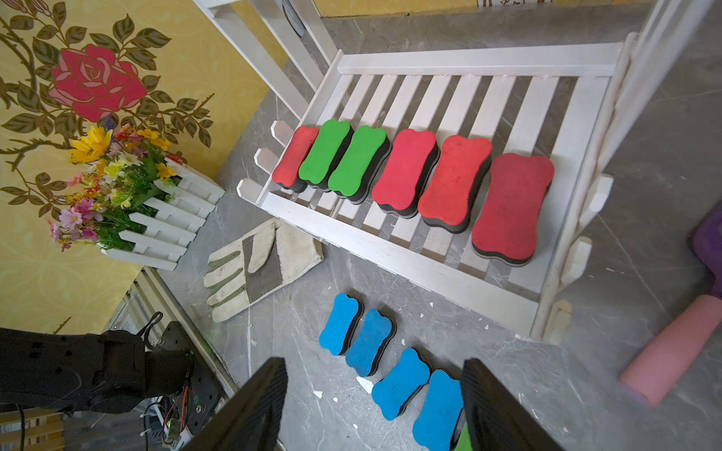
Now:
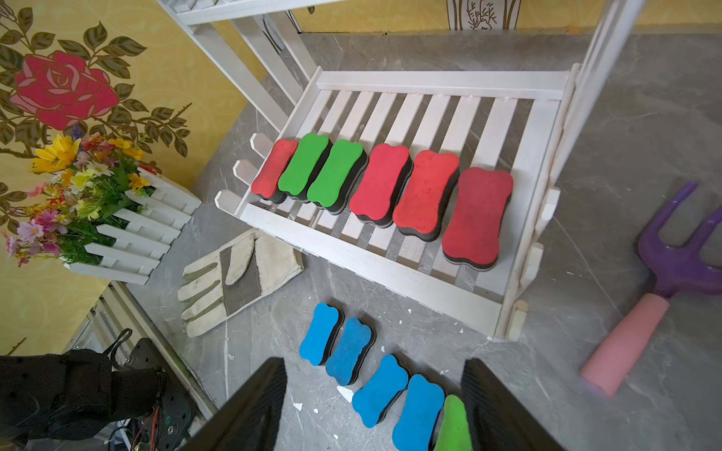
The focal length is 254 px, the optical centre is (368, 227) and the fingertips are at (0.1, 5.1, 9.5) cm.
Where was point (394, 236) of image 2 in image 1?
[419, 228]
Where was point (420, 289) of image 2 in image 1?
[446, 284]
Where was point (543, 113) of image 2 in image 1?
[590, 91]
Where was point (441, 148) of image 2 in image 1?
[471, 133]
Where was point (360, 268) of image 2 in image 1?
[382, 260]
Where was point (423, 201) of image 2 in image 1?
[452, 190]
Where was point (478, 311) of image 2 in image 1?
[511, 309]
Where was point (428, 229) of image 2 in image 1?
[456, 220]
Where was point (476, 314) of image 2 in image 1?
[509, 312]
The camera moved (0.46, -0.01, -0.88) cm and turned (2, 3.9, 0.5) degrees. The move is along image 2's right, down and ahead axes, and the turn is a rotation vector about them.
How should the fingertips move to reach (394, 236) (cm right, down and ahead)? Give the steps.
Same point in image 1: (419, 228)
Lens distortion: small
Without the rotation = (419, 228) rotated by (-2, -3.9, -0.5) degrees = (401, 236)
Disparity in x = 401 - 394 = 7 px, too small to triangulate
Depth by eye: about 22.7 cm
Right of the camera = (x - centre x) * depth / focal length = (394 - 368) * 22.7 / 254 = 2.3 cm
Down from the camera = (y - centre y) * depth / focal length = (236 - 227) * 22.7 / 254 = 0.8 cm
Offset = (right, down, depth) - fingertips = (2.3, 0.8, 22.7) - (0.1, 5.1, 9.5) = (2.2, -4.3, 13.2) cm
Between the fingers? no
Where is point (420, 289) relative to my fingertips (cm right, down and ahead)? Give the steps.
Same point in image 1: (446, 284)
Lens distortion: small
Without the rotation = (446, 284) rotated by (-2, -3.9, -0.5) degrees = (429, 292)
Disparity in x = 429 - 420 = 9 px, too small to triangulate
Depth by eye: about 19.1 cm
Right of the camera: about 3.9 cm
Down from the camera: about 4.4 cm
Offset = (right, down, depth) - fingertips = (3.9, 4.4, 19.1) - (0.1, 5.1, 9.5) = (3.8, -0.7, 9.6) cm
Between the fingers? no
